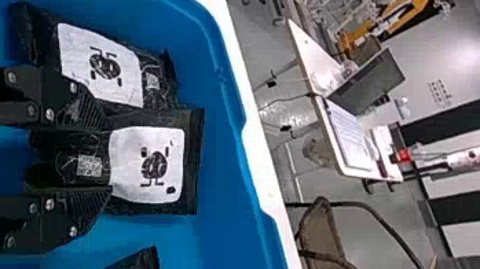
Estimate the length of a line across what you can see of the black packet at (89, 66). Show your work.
Actual span ≈ 12.8 cm
Edges: (19, 42), (176, 96)
Span in the image = √((176 - 19)² + (96 - 42)²) = 166 px
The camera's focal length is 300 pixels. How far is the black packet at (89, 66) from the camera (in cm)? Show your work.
Distance = focal length · actual span / span in the image = 300 · 12.8 / 166 = 23.1 cm
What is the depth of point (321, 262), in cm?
132.6
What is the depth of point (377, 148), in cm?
142.9
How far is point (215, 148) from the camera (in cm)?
26.3
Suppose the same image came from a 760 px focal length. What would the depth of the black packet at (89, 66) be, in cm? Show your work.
Distance = focal length · actual span / span in the image = 760 · 12.8 / 166 = 58.6 cm
